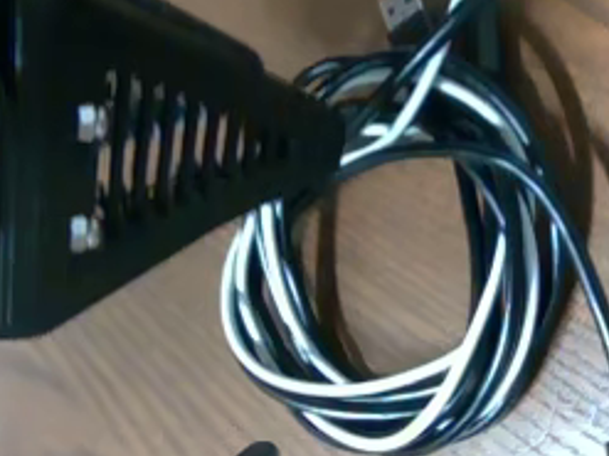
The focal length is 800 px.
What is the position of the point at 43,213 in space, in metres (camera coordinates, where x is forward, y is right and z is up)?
(0.147, -0.043, 0.002)

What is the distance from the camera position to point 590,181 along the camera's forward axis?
18.4 cm

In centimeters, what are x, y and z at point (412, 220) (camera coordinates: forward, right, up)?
(22.3, 3.1, 0.2)

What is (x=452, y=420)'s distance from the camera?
0.20m

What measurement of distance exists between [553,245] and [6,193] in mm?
116

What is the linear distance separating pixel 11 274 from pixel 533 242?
0.361 ft

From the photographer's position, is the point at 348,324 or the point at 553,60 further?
the point at 348,324

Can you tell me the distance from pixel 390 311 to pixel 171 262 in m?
0.10

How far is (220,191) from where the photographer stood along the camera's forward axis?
0.573 feet

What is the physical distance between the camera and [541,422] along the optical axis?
18.8 cm

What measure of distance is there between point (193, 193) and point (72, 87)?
1.44 inches

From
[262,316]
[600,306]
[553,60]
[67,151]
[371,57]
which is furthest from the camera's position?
[262,316]

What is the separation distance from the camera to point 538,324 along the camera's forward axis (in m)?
0.19

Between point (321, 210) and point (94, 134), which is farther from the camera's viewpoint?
point (321, 210)

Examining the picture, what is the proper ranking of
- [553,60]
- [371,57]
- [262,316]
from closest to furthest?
[553,60] → [371,57] → [262,316]

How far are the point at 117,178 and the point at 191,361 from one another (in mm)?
141

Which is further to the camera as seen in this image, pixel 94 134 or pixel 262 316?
pixel 262 316

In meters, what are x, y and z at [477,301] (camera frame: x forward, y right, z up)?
(0.201, 0.044, -0.019)

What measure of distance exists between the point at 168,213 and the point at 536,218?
8.4 cm

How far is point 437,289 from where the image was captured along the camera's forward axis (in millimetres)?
215

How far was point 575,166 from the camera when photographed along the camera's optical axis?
18.8cm

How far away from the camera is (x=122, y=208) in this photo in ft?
0.54

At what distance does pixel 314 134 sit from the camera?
18.4cm
